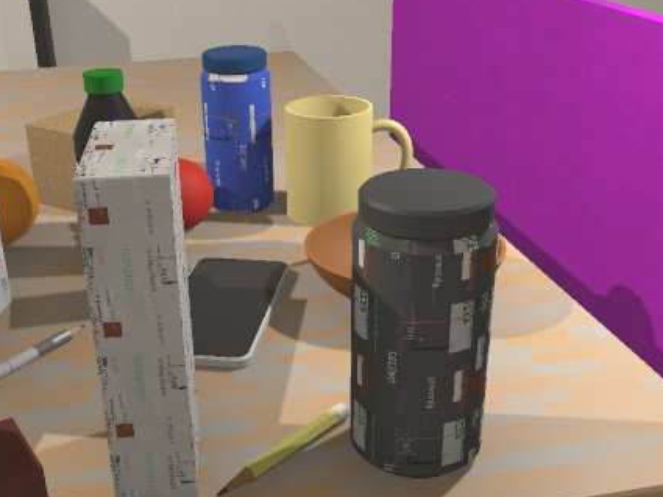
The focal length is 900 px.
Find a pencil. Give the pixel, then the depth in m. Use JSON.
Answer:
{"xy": [287, 447], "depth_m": 0.494}

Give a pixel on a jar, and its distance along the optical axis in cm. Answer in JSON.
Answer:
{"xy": [237, 128], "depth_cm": 80.5}

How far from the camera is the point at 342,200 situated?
31.65 inches

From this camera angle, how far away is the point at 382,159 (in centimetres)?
99.3

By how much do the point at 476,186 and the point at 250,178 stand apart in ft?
1.320

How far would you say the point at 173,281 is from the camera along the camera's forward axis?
15.69 inches

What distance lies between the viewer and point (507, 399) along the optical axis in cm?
55.5

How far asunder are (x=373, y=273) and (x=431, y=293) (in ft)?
0.098

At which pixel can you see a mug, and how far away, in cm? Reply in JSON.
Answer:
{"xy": [331, 155], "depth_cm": 78.6}

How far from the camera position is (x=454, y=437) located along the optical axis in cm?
47.0

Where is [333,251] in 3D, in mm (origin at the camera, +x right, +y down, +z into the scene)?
(1, 3, 712)

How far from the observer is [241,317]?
25.07 inches

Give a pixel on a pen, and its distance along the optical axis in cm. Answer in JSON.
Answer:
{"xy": [27, 357], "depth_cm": 58.8}

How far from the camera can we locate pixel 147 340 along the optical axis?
1.340 feet

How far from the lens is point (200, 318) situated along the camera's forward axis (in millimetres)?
635

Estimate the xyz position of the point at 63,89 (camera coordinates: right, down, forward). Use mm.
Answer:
(-390, -231, 1310)
